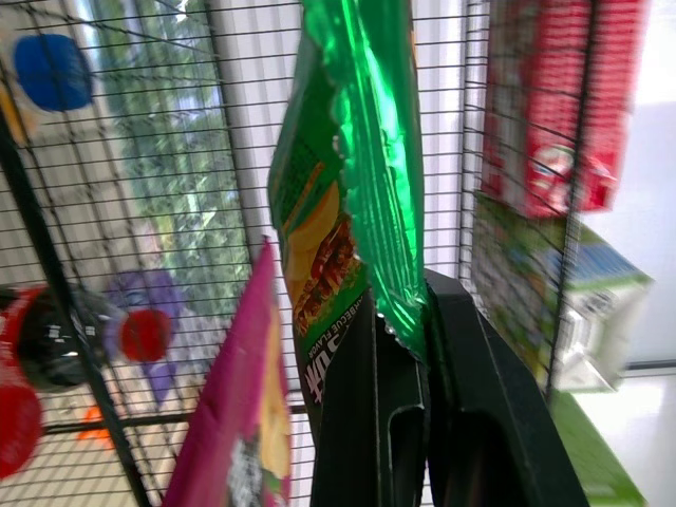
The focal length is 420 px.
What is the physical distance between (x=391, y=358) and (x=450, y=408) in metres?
0.011

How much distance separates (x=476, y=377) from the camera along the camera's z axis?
62mm

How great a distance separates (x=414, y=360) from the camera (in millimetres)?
66

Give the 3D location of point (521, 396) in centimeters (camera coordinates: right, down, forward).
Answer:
(2.8, 2.2, 6.1)

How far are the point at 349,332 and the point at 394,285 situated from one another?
0.011 meters

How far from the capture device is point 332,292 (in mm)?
111

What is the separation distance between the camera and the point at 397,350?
6.7cm

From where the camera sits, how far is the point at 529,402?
61mm

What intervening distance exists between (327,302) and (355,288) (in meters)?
0.013

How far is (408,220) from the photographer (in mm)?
68

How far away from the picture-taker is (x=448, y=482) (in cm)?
6.4

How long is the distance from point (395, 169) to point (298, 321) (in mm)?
82

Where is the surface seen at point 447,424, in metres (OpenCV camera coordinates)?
(0.017, 0.026, 0.061)

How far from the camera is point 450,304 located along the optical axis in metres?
0.072

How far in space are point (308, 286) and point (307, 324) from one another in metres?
0.013

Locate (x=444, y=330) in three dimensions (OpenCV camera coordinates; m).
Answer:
(0.018, 0.013, 0.068)

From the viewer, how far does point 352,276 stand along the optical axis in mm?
104
